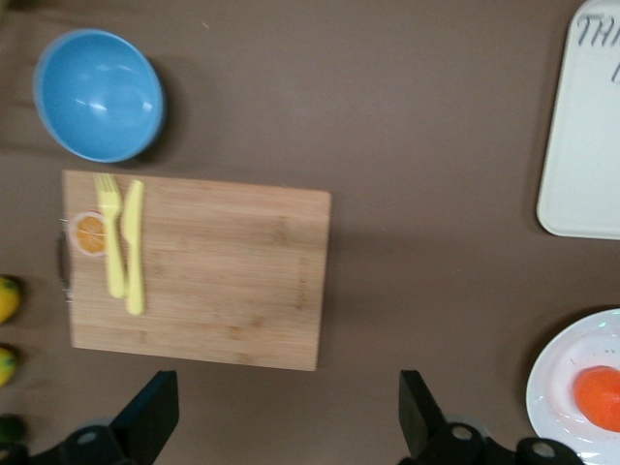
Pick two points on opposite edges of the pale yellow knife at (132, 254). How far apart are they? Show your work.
Physical size ≈ 17.2 cm
Edge pixels: (132, 181), (133, 314)
Size in pixels = √((133 − 132)² + (314 − 181)²) = 133 px
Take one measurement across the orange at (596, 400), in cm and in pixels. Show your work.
Physical size ≈ 7.1 cm
Edge pixels: (596, 366), (596, 425)
Size in pixels = 425 − 366 = 59 px
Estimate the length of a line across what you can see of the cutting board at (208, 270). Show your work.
Physical size ≈ 32.7 cm
Edge pixels: (70, 258), (322, 281)
Size in pixels = √((322 − 70)² + (281 − 258)²) = 253 px
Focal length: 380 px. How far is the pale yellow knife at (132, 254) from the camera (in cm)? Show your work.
Distance from the camera = focal length × physical size ÷ size in pixels = 380 × 17.2 ÷ 133 = 49.1 cm
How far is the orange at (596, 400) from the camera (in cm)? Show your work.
Distance from the camera = focal length × physical size ÷ size in pixels = 380 × 7.1 ÷ 59 = 45.7 cm
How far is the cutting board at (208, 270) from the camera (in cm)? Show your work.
Distance from the camera = focal length × physical size ÷ size in pixels = 380 × 32.7 ÷ 253 = 49.1 cm
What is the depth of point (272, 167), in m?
0.46
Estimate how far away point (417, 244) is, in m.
0.48
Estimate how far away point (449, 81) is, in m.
0.44
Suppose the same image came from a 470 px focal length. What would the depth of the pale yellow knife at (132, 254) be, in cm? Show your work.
Distance from the camera = focal length × physical size ÷ size in pixels = 470 × 17.2 ÷ 133 = 60.8 cm
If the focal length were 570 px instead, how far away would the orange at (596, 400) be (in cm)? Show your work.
Distance from the camera = focal length × physical size ÷ size in pixels = 570 × 7.1 ÷ 59 = 68.6 cm
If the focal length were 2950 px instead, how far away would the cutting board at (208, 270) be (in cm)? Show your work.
Distance from the camera = focal length × physical size ÷ size in pixels = 2950 × 32.7 ÷ 253 = 381.3 cm
